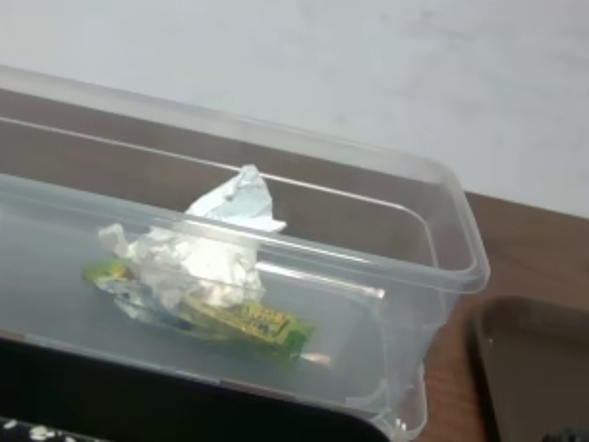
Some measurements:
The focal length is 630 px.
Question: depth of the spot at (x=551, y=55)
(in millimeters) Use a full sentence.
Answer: From the viewpoint of this photo, the spot at (x=551, y=55) is 573 millimeters away.

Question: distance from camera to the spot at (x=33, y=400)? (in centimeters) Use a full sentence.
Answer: The z-distance from the camera to the spot at (x=33, y=400) is 27.4 centimeters.

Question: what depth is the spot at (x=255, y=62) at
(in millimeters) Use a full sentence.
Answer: The distance from the camera to the spot at (x=255, y=62) is 587 millimeters.

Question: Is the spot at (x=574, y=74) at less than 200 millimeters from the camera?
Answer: No

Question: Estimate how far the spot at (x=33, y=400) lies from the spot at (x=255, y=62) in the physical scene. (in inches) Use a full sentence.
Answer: The actual distance between the spot at (x=255, y=62) and the spot at (x=33, y=400) is close to 15.6 inches.

